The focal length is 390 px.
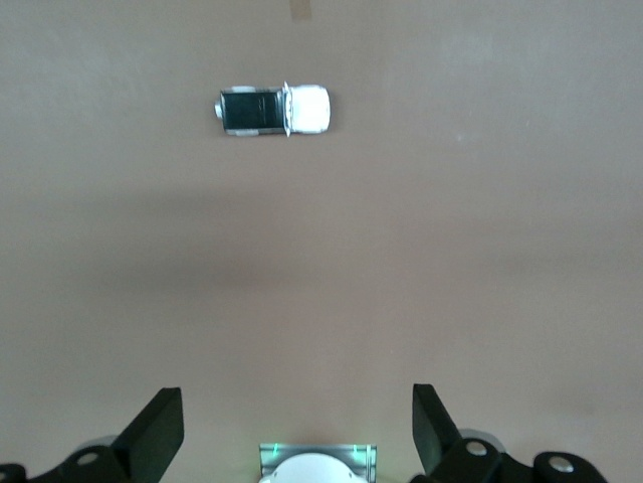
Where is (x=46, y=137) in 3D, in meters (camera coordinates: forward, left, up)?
(0.497, 0.358, 0.140)

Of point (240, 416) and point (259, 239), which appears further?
point (240, 416)

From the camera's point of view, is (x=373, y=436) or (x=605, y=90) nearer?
(x=605, y=90)

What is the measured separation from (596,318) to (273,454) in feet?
1.795

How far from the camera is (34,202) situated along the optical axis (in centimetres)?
52.4

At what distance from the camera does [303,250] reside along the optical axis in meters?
0.538

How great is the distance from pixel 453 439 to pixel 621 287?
0.576 metres

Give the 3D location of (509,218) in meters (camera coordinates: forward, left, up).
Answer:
(0.517, -0.247, 0.036)

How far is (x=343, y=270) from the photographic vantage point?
54.6 cm

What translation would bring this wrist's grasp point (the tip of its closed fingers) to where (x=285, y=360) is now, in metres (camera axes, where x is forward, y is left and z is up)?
(0.429, 0.049, -0.113)

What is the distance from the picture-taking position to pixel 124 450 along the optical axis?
0.113m

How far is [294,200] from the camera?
0.517 meters

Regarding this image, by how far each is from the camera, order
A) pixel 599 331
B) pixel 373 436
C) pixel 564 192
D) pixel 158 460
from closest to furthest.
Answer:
1. pixel 158 460
2. pixel 564 192
3. pixel 599 331
4. pixel 373 436

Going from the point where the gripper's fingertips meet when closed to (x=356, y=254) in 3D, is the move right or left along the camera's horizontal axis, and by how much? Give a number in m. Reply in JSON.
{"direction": "right", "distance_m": 0.054}

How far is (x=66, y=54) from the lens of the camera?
46.6cm

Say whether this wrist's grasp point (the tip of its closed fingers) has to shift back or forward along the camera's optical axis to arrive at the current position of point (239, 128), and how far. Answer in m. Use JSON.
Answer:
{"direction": "forward", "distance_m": 0.291}

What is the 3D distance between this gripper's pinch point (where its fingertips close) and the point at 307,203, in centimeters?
37.3

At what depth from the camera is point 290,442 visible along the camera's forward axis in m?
0.643

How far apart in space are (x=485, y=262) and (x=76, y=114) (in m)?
0.570

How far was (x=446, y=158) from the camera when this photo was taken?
49.5 cm

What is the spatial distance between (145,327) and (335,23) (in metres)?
0.491

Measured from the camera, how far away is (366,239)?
53.1 cm

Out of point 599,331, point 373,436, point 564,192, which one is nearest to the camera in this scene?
point 564,192

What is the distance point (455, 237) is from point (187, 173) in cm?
36.8

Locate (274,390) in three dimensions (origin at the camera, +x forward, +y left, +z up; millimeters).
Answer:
(611, 78, -228)

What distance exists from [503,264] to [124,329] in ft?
1.841

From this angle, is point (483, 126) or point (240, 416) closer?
point (483, 126)
